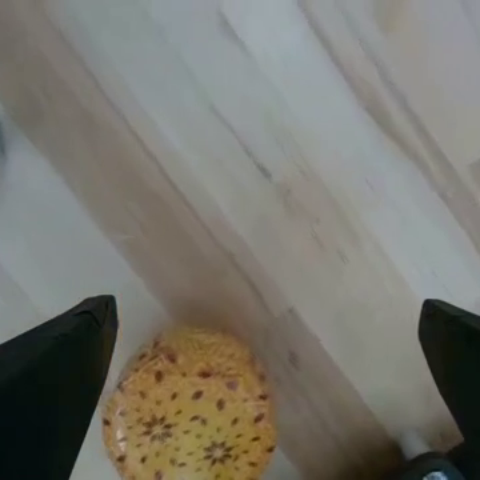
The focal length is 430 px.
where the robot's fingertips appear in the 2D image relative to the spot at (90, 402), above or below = above
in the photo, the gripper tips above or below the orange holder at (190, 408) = above
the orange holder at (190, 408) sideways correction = left 24mm
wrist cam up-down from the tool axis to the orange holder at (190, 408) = down 51mm
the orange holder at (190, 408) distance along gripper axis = 24mm
